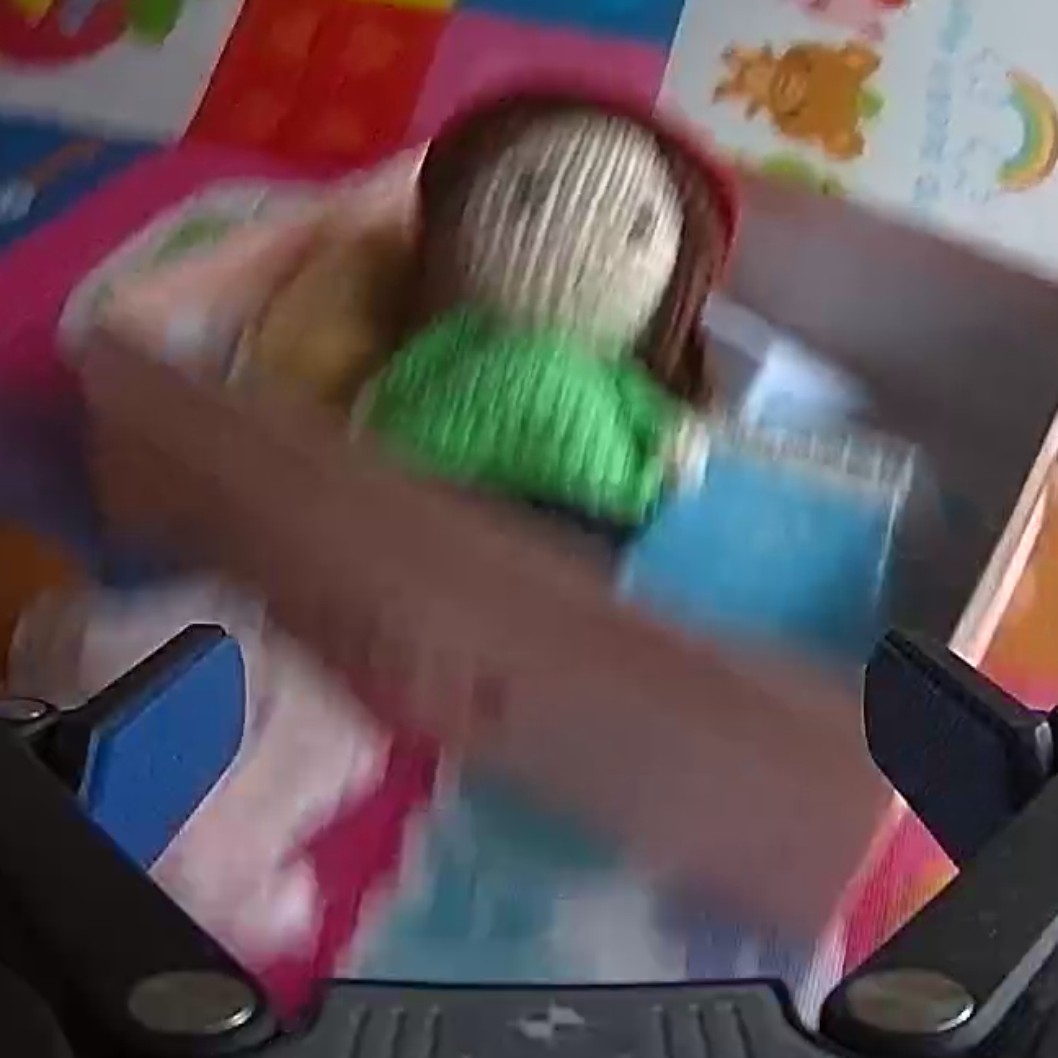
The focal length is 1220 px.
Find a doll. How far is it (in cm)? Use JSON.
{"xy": [573, 231], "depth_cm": 26.8}
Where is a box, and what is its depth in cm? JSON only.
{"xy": [472, 621], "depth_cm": 22.5}
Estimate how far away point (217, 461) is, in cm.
25.3
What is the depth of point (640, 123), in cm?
28.3
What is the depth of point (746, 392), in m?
0.300
